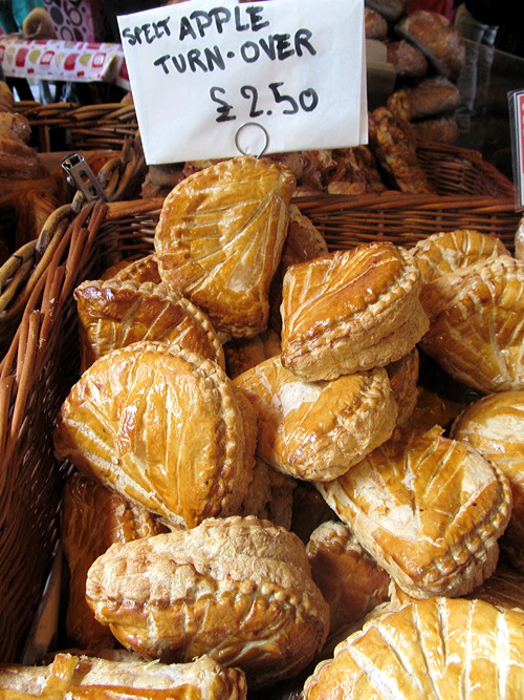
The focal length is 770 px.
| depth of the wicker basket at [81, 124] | 33.4 inches. |
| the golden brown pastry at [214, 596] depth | 15.9 inches. |
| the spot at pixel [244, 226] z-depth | 21.4 inches. |
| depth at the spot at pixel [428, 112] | 39.6 inches. |
